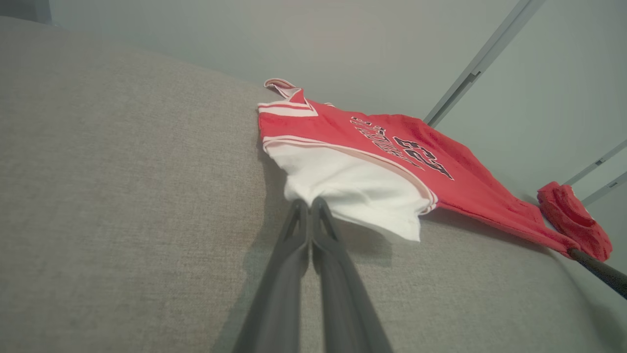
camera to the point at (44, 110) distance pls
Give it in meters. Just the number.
0.15
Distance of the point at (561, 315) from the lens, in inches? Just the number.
9
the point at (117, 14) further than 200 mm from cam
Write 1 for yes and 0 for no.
1
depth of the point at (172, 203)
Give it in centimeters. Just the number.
14
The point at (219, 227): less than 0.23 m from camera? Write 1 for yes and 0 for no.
1
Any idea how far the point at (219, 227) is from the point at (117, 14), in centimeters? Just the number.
58
